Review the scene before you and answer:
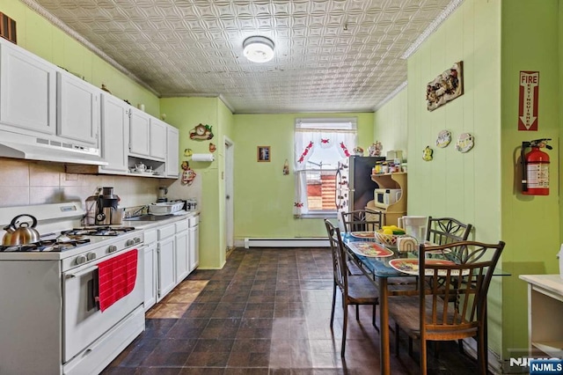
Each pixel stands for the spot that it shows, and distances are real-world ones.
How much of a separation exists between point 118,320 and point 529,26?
11.6 feet

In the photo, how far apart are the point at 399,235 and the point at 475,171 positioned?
0.73m

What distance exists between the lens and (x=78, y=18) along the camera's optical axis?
2.23 metres

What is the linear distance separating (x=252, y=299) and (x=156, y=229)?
4.23ft

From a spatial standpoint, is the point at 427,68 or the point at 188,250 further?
the point at 188,250

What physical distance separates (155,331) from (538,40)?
3.66 meters

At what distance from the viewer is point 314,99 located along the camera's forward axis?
14.7 ft

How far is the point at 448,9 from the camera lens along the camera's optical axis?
214 cm

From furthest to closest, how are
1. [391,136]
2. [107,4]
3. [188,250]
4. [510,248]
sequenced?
[391,136]
[188,250]
[107,4]
[510,248]

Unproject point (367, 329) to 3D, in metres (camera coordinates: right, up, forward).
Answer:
(0.77, -1.27, 2.37)

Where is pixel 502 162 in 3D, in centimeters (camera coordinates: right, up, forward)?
(145, 16, 174)

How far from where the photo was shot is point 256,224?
5.26 metres

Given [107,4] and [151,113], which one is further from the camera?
[151,113]

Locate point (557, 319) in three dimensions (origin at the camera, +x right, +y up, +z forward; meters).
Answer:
(1.48, -0.71, 1.42)

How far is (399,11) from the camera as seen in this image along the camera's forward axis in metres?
2.17

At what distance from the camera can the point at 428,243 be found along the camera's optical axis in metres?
2.23

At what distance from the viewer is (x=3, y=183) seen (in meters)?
1.84

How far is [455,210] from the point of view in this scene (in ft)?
7.22

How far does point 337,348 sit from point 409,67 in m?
2.91

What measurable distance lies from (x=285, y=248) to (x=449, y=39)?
403 centimetres

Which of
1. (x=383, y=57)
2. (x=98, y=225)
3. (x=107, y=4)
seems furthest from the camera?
(x=383, y=57)

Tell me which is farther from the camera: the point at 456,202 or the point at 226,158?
the point at 226,158

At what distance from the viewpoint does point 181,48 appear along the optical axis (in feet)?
9.04
